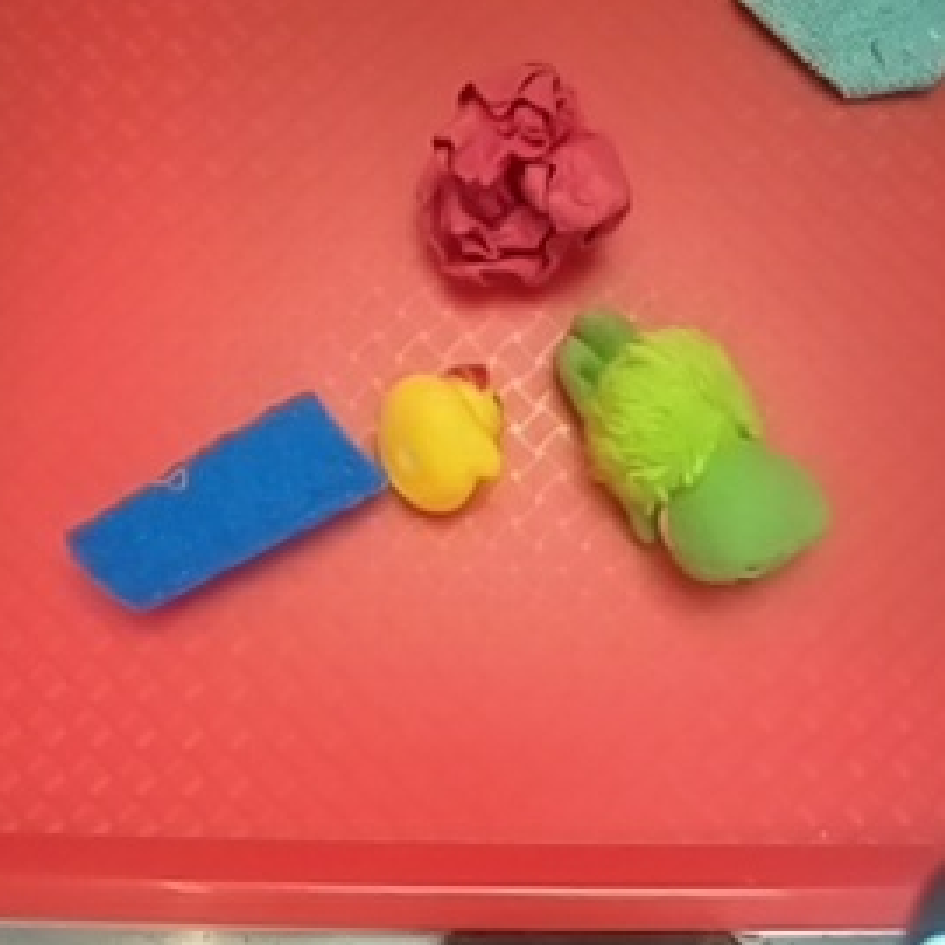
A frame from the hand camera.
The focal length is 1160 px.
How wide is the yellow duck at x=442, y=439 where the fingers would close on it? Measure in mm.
30 millimetres

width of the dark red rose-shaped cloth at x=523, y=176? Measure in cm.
It's about 4.9 centimetres across.

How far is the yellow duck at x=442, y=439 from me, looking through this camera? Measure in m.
Somewhere near 0.278 metres.

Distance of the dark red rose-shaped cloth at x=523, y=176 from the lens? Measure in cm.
Close to 27.1 centimetres.

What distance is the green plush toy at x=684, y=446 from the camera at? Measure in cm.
That's 26.9 centimetres.

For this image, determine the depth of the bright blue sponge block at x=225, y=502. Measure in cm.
Its depth is about 27.6 centimetres.

